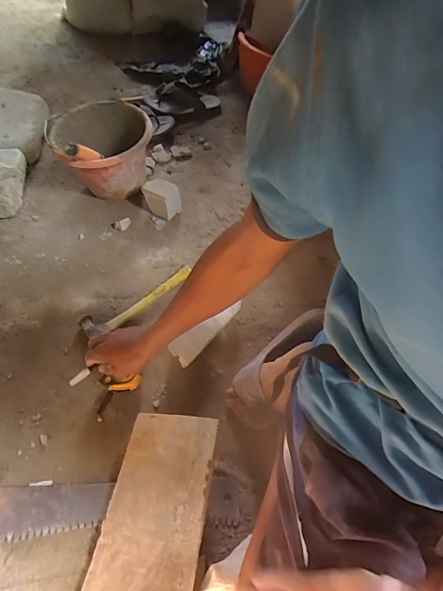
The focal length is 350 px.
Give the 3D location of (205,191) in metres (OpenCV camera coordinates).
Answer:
(-0.047, -0.303, 1.011)

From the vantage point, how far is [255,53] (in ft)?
4.436

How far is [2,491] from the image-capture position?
1.823 ft

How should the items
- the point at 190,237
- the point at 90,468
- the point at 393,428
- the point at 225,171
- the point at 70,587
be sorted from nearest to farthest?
the point at 393,428 → the point at 70,587 → the point at 90,468 → the point at 190,237 → the point at 225,171

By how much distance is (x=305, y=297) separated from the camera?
2.716 ft

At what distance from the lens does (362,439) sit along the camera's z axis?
1.237 feet

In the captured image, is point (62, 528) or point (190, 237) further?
point (190, 237)

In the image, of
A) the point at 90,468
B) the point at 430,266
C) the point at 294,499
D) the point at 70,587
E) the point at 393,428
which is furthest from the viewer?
the point at 90,468

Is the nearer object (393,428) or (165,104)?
(393,428)

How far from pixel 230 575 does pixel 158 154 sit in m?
1.048

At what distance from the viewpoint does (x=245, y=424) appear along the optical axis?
643 millimetres

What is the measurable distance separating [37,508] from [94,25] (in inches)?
101.42

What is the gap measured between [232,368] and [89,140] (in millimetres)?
799

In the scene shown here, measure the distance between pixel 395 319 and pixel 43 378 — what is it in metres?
0.668

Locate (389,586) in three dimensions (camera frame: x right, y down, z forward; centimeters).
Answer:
(13.4, 23.2, 27.7)

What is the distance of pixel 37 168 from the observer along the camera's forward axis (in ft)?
3.491

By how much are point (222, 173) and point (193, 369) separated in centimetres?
64.8

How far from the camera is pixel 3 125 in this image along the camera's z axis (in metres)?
1.029

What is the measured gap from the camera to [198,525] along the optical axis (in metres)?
0.473

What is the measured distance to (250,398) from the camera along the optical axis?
634mm

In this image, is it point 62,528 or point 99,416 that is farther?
point 99,416

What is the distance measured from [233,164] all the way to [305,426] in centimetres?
89.2

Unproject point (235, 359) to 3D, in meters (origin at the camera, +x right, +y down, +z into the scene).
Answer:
(0.030, 0.134, 0.722)
